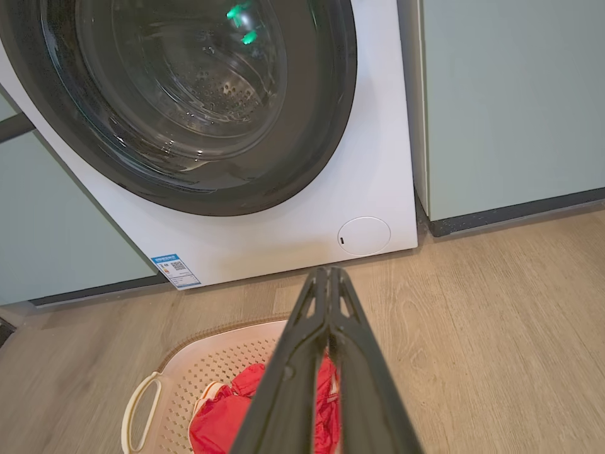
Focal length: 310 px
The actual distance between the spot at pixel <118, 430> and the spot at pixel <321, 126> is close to 667 mm.
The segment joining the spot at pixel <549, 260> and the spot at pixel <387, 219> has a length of 337 mm.
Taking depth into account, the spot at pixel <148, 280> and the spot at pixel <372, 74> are 714 mm apart.
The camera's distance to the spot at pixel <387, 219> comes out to 626 mm.
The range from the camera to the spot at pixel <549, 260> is 584 mm.
